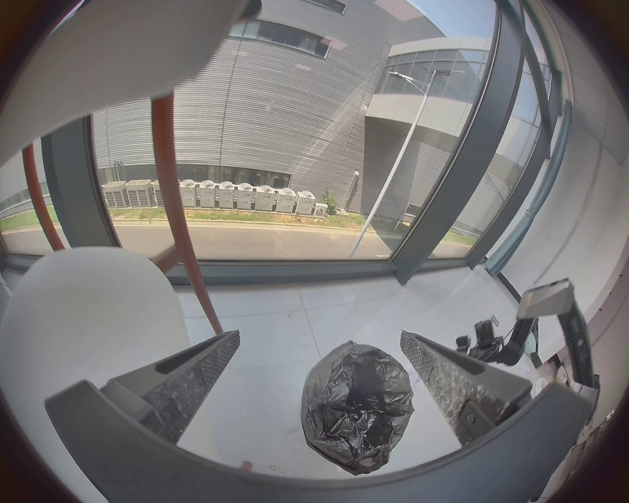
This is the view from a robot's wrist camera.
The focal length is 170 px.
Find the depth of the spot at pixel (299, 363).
approx. 49.4cm
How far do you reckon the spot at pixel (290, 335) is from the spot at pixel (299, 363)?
approx. 10.4cm
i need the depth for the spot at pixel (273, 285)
approx. 71.7cm
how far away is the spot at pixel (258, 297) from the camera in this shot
approx. 64.7cm
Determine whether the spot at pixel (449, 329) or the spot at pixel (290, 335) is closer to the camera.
the spot at pixel (290, 335)
